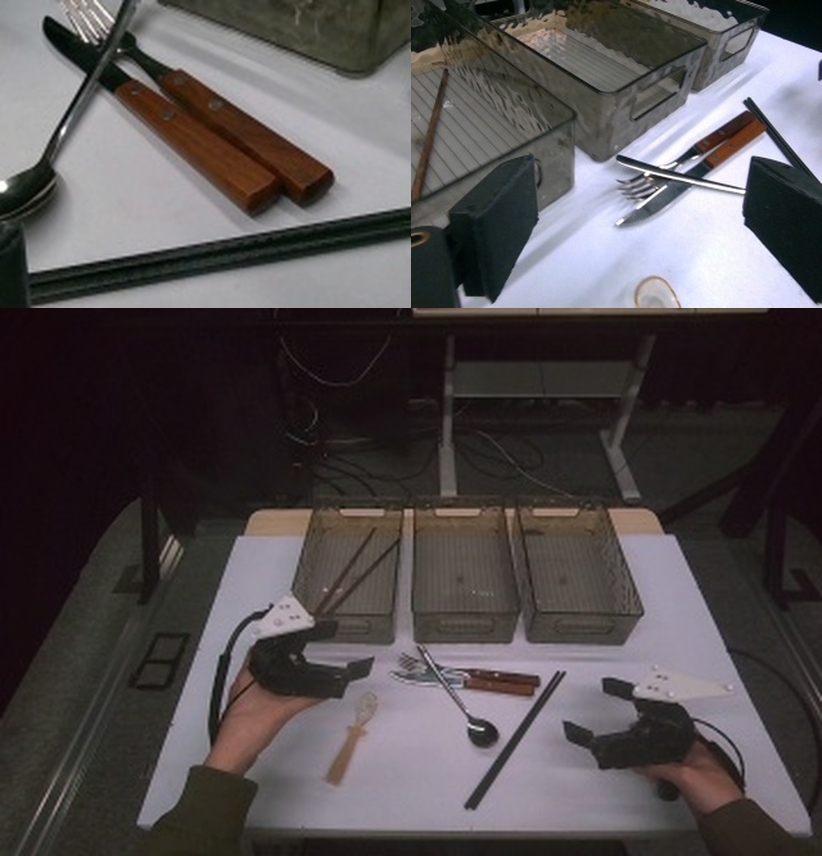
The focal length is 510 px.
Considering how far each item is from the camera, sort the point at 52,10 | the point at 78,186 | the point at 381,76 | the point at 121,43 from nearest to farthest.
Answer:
the point at 78,186 < the point at 381,76 < the point at 121,43 < the point at 52,10

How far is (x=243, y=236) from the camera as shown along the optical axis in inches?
6.82

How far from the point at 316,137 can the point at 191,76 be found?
0.075 metres

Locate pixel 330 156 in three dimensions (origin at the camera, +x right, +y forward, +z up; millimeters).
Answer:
(48, 197, -1)

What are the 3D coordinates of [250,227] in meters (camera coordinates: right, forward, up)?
(0.016, 0.176, -0.025)

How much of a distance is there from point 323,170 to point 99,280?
0.277ft

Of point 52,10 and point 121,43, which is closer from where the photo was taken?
point 121,43

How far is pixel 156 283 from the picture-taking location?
6.46 inches

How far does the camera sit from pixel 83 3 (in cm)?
32.6

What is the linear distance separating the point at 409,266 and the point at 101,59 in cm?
17.6

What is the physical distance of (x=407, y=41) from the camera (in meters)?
0.241

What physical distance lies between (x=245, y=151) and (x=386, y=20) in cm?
8.6

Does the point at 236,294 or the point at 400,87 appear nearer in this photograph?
the point at 236,294

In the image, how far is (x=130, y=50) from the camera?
26.7 cm

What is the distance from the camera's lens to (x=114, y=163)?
0.211 m

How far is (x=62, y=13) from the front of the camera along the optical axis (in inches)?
12.76

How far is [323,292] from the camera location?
15.3 cm

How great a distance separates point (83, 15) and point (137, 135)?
0.123 metres

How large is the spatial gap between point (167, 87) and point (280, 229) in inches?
3.63

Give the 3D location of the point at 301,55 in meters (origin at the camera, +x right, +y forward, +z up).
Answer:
(0.047, 0.250, 0.047)

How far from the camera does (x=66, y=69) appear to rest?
27.3 centimetres

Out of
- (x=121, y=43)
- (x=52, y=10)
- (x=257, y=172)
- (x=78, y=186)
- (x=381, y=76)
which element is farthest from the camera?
(x=52, y=10)
